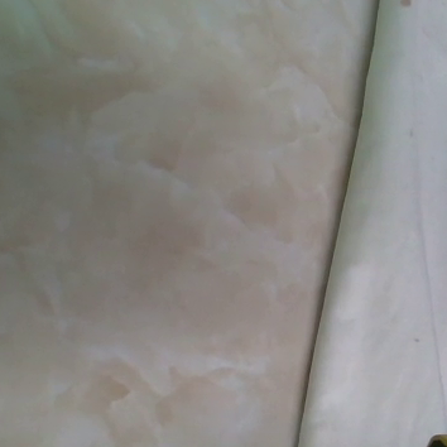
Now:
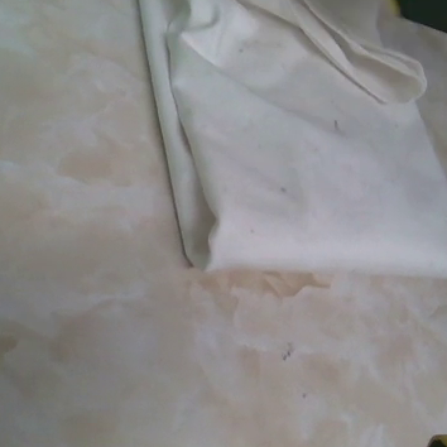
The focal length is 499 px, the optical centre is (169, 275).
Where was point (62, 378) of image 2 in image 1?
[158, 442]
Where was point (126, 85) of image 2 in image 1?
[323, 119]
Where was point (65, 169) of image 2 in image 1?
[232, 205]
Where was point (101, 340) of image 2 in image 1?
[208, 410]
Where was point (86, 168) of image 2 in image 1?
[253, 209]
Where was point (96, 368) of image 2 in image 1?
[194, 439]
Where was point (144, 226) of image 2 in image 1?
[288, 293]
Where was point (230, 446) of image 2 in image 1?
out of view
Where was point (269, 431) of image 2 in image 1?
out of view
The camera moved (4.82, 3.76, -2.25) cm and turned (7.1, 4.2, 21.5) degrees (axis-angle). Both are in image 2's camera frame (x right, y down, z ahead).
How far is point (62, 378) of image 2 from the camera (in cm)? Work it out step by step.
Same point in image 1: (158, 442)
Lens distortion: small
Corrected for the turn = (158, 442) rotated by (-7.1, -4.2, -21.5) degrees = (198, 511)
Disparity in x = 198 - 62 = 136 px
Pixels from centre = 198 - 169 = 29 px
Depth = (focal length * move right - pixels from centre * move ahead) / disparity = (499 * 4.82 - 29 * (-2.25)) / 136 = (2405.18 - (-65.25)) / 136 = 2470.43 / 136 = 18.2 cm
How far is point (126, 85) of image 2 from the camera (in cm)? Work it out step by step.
Same point in image 1: (323, 119)
Lens distortion: small
Corrected for the turn = (323, 119) rotated by (-7.1, -4.2, -21.5) degrees = (227, 149)
Disparity in x = 227 - 126 = 101 px
Pixels from centre = 227 - 169 = 58 px
Depth = (focal length * move right - pixels from centre * move ahead) / disparity = (499 * 4.82 - 58 * (-2.25)) / 101 = (2405.18 - (-130.5)) / 101 = 2535.68 / 101 = 25.1 cm
